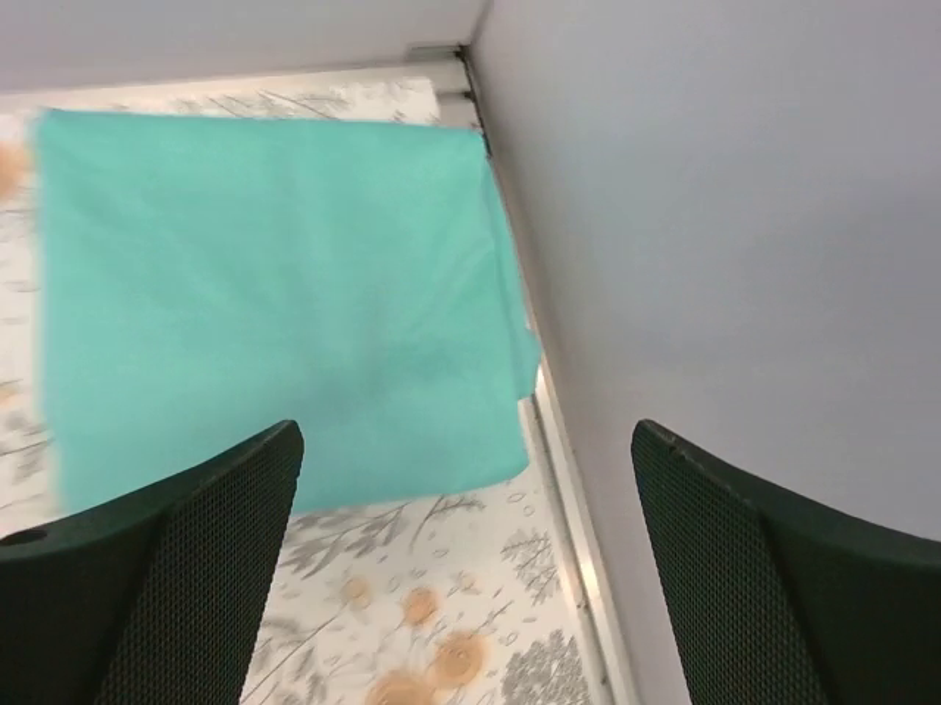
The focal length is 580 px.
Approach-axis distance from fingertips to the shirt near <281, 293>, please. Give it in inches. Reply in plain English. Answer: The remaining forward travel before the fingers are even with the shirt near <281, 293> is 6.0 inches.
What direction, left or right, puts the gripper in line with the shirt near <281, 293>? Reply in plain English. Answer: Horizontally, the shirt near <281, 293> is offset from the gripper to the left.
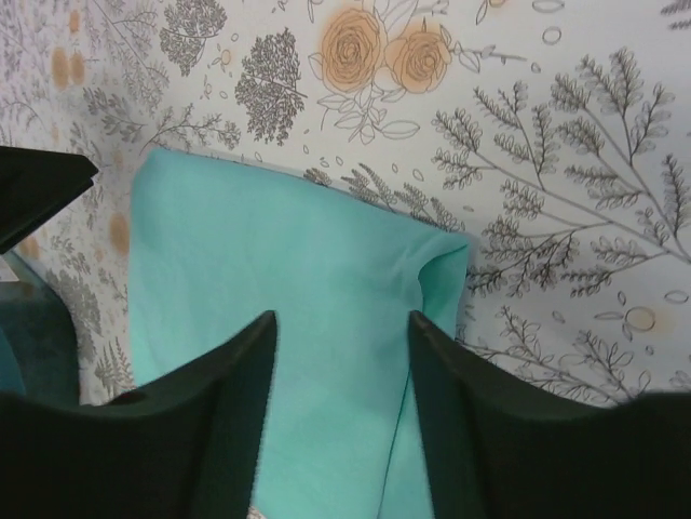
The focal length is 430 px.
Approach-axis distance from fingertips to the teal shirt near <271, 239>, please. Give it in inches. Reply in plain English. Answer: The remaining forward travel before the fingers are even with the teal shirt near <271, 239> is 3.2 inches.
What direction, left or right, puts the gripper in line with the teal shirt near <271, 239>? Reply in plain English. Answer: Horizontally, the teal shirt near <271, 239> is offset from the gripper to the left.
